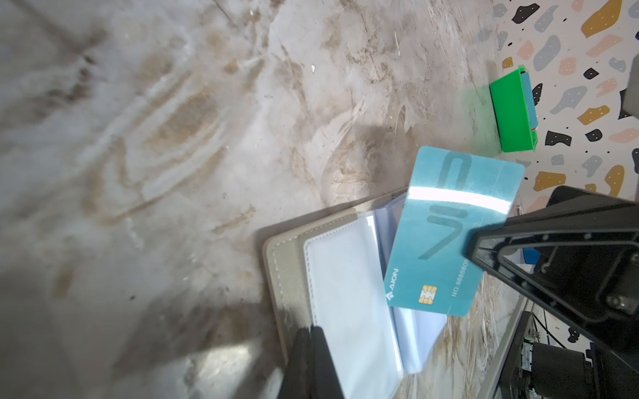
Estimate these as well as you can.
Operator: Give me the range from the camera to the spot at pixel (90, 112). I need it in cm.
Robot: About 6.4 cm.
Operator: Give me the range from the camera to the spot at pixel (62, 227). I need it in cm.
Robot: About 5.8 cm.
Operator: Give me the range from the camera to the teal credit card located at (451, 232). I need it in cm.
Robot: About 13.3 cm.
Operator: Give me the range from the camera to the spot at pixel (50, 79). I need it in cm.
Robot: About 6.0 cm.
